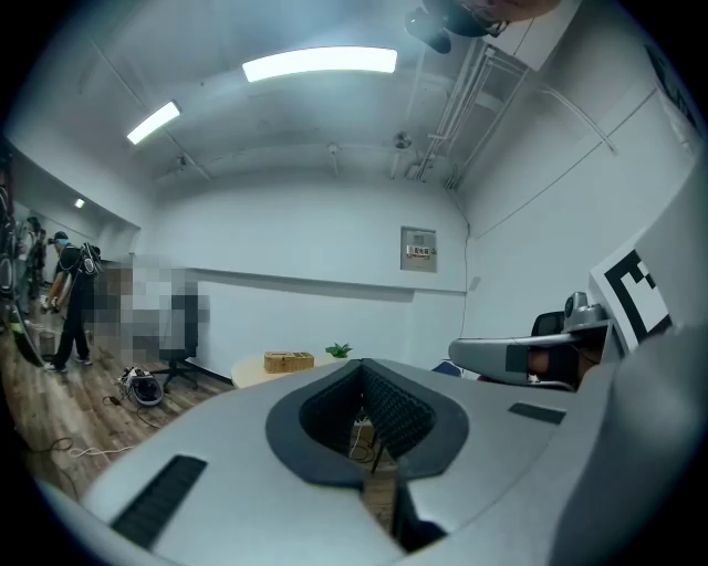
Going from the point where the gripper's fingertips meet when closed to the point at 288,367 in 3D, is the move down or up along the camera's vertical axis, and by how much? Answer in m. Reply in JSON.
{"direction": "down", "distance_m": 0.479}

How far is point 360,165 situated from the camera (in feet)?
6.721

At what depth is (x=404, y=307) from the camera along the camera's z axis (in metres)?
1.914

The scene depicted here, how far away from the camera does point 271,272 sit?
5.972ft

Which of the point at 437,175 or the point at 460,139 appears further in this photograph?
the point at 437,175

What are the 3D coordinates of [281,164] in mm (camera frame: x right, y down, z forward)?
(-1069, -1686, 2030)

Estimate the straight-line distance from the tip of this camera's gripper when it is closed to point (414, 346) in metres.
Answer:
1.889

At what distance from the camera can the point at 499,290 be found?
138.8 centimetres

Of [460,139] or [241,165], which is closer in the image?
[460,139]

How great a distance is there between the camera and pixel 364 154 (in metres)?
1.870

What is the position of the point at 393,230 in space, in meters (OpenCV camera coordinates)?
(0.462, -0.599, 1.954)

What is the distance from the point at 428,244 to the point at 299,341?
1.926 metres

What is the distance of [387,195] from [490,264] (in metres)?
1.514

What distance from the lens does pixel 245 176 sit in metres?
2.095

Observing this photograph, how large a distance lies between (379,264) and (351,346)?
983mm

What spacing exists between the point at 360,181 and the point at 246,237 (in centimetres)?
167.6

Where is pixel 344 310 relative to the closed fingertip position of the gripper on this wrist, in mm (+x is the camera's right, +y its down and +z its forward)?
(-129, 295, 1780)

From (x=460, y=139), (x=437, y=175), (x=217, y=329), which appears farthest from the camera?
(x=437, y=175)

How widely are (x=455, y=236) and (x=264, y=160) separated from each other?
112.54 inches

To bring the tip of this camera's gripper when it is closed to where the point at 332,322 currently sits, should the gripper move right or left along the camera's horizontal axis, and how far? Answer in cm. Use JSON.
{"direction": "left", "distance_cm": 26.6}

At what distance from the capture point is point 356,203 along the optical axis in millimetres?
2008

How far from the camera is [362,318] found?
1.875m

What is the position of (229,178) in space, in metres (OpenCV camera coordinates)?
(-2.045, -1.654, 2.094)

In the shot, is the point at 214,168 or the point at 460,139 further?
the point at 214,168

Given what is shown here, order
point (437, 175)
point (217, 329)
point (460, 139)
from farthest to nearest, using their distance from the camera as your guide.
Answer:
point (437, 175) → point (217, 329) → point (460, 139)

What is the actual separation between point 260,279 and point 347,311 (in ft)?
3.814

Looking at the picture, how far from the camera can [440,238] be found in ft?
6.404
